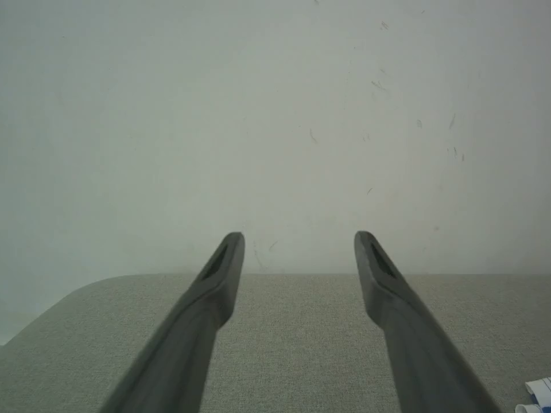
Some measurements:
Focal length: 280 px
1. Tell me how far into the scene the spot at (x=405, y=166) sits, measured from the camera.
Roughly 52.9 centimetres.
2. Tell me how far into the scene the pale wall at pixel (x=288, y=114) sits, measured from the camera.
Roughly 52.1 centimetres.
3. Tell me how far into the scene the spot at (x=402, y=55) sits, measured from the camera.
Roughly 46.4 centimetres.
